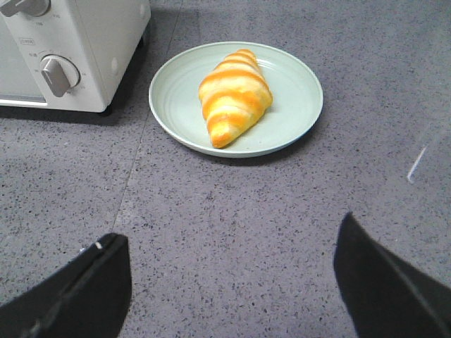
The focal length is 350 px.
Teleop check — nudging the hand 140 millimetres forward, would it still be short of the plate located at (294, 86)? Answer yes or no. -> Yes.
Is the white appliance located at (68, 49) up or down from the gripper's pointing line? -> Up.
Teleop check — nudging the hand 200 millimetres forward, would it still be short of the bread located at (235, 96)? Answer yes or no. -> Yes.
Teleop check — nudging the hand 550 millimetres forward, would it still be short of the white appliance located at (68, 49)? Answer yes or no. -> No.
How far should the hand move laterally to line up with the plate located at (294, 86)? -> 8.2 centimetres right.
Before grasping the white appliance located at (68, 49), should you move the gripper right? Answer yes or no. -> No.
